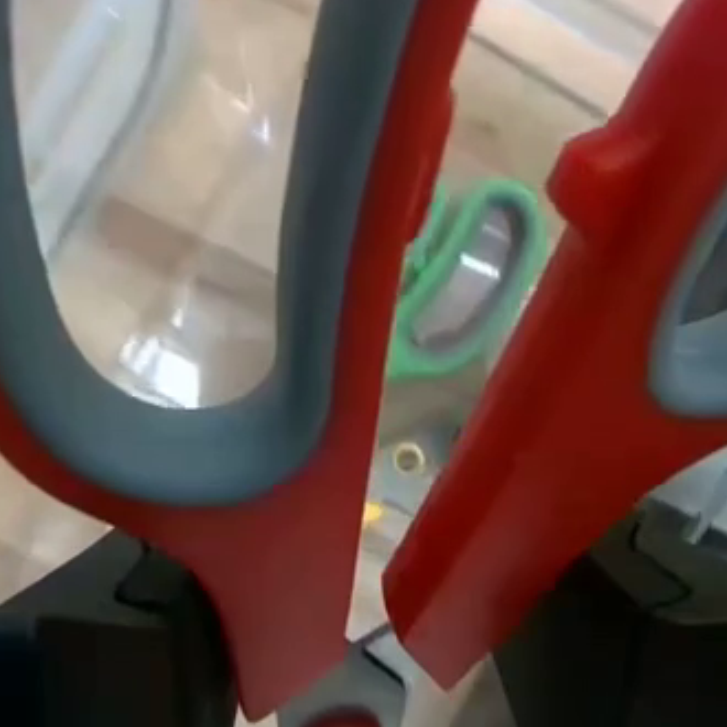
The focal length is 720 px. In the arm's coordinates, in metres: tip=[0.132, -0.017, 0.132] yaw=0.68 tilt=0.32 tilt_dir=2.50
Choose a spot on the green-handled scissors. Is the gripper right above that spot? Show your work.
Green-handled scissors: at (452, 287)
Where the gripper would land: (374, 468)
Gap right in the image ≈ 0.029 m
Gap up in the image ≈ 0.033 m
Image right, in the arm's axes = (cos(yaw), sin(yaw)) = (cos(0.68), sin(0.68)) = (0.778, 0.629)
Image up, in the arm's axes = (-sin(yaw), cos(yaw)) = (-0.629, 0.778)
Move = gap right · image right + gap up · image up = 0.029 · (0.778, 0.629) + 0.033 · (-0.629, 0.778) = (0.002, 0.044) m
Goal = tip + move = (0.132, -0.017) + (0.002, 0.044) = (0.134, 0.027) m
Distance to move = √(0.002² + 0.044²) = 0.044 m
Lined up (within 0.02 m)? 0.044 ≥ 0.02, so no
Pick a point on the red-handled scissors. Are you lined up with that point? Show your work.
Red-handled scissors: at (331, 333)
Where the gripper would land: (374, 468)
Gap right in the image ≈ -0.004 m
Gap up in the image ≈ 0.022 m
Image right, in the arm's axes = (cos(yaw), sin(yaw)) = (cos(0.68), sin(0.68)) = (0.778, 0.629)
Image up, in the arm's axes = (-sin(yaw), cos(yaw)) = (-0.629, 0.778)
Move = gap right · image right + gap up · image up = -0.004 · (0.778, 0.629) + 0.022 · (-0.629, 0.778) = (-0.017, 0.015) m
Goal = tip + move = (0.132, -0.017) + (-0.017, 0.015) = (0.115, -0.002) m
Distance to move = √((-0.017)² + 0.015²) = 0.023 m
Lined up (within 0.02 m)? 0.023 ≥ 0.02, so no
